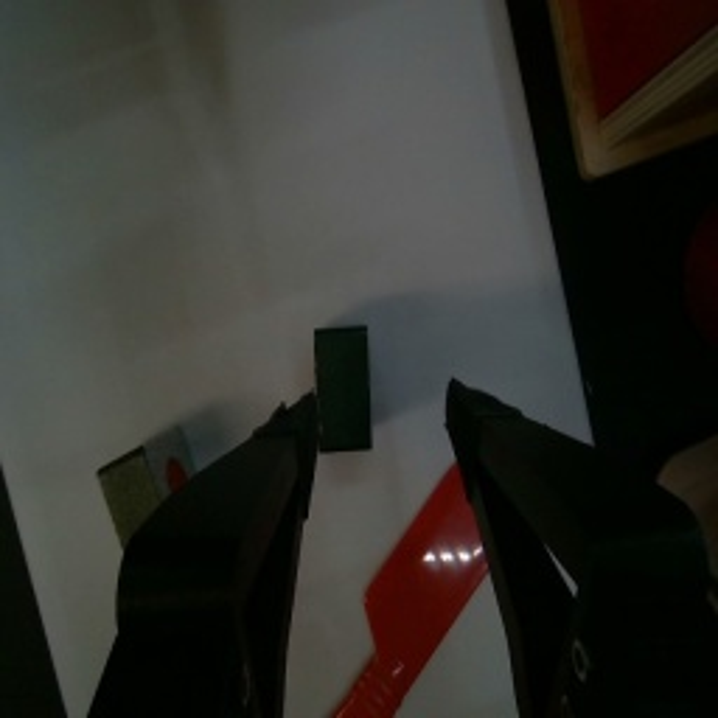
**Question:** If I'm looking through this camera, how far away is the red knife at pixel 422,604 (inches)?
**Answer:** Around 8.3 in.

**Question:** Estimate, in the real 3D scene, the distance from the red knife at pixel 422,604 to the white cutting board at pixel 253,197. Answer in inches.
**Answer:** They're about 6.5 in apart.

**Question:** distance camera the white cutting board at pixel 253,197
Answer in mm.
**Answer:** Around 202 mm.

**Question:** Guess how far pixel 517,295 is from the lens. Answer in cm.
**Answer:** It's 20.7 cm away.

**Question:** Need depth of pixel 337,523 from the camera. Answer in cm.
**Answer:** Pixel 337,523 sits about 21.0 cm away.

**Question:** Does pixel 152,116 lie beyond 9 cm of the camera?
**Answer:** yes

